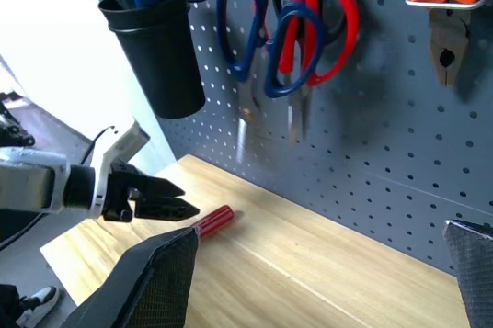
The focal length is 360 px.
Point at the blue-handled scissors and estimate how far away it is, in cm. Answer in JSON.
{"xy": [295, 9], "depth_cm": 25.9}
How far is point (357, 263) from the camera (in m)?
0.41
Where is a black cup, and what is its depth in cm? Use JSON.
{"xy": [154, 37], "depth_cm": 34.8}
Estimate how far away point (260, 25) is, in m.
0.28
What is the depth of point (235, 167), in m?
0.62
